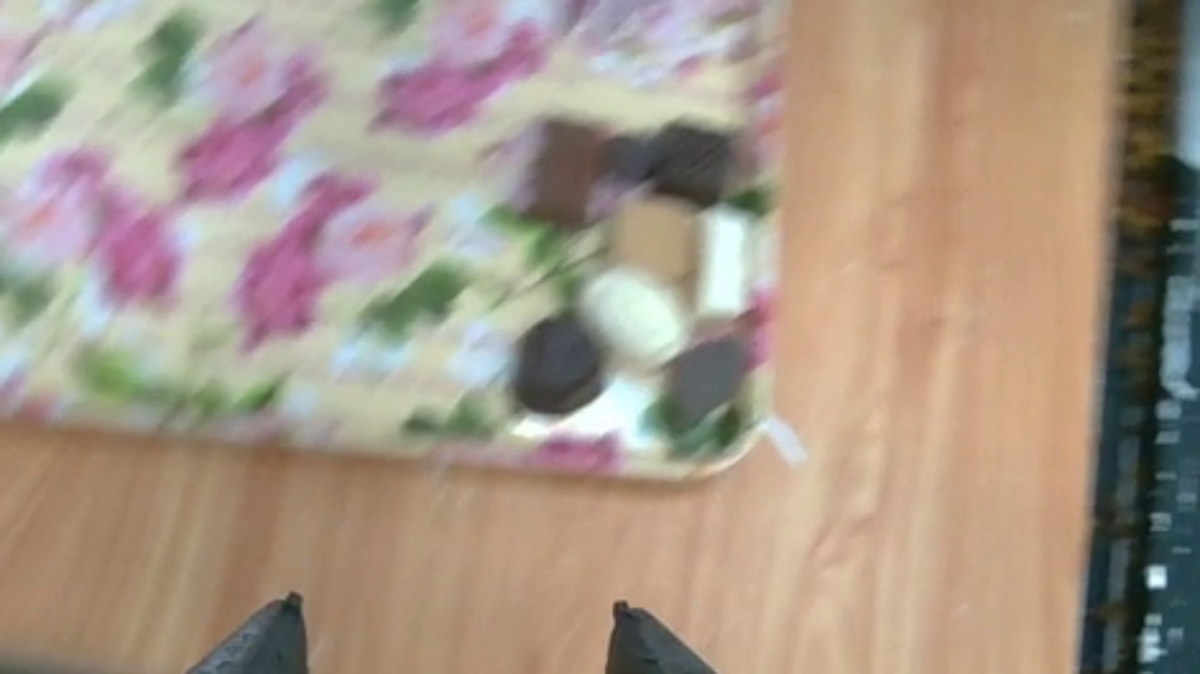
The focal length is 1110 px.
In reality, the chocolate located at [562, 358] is 2.7 cm wide.
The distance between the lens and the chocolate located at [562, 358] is 35.1 cm.
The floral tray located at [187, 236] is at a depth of 36.3 cm.
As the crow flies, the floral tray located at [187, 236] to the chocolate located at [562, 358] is 13.0 cm.
